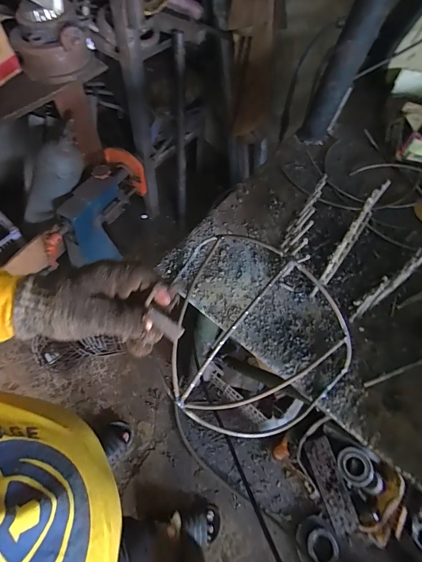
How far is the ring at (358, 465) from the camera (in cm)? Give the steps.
Endpoints: (344, 448), (367, 485)
Actual size ≈ 12.4 cm
Size in pixels = √((367 - 344)² + (485 - 448)²) = 44 px
Focal length ≈ 330 px
Depth = focal length · actual size / size in pixels = 330 · 12.4 / 44 = 93.0 cm
